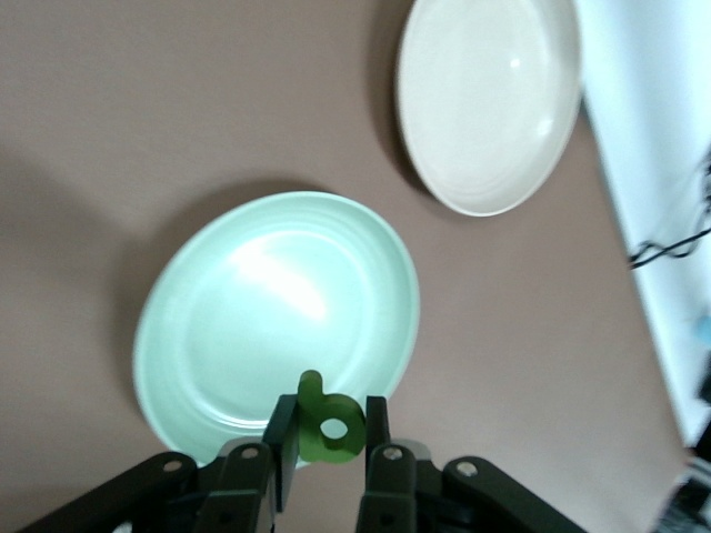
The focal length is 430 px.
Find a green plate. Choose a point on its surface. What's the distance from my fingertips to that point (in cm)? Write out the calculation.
Where the fingertips would meet: pixel (332, 433), depth ≈ 16.4 cm
Green plate: pixel (294, 283), depth ≈ 29.1 cm
Ahead = object depth - fingertip depth = 29.1 - 16.4 = 12.7 cm
Right of the fingertips ≈ -3.3 cm
Down from the fingertips ≈ -5.4 cm
Distance = sqrt(ahead^2 + right^2 + down^2) = sqrt(12.7^2 + (-3.3)^2 + (-5.4)^2) = 14.2 cm
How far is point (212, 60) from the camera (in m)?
0.234
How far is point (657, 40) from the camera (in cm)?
41.7
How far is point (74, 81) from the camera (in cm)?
20.4
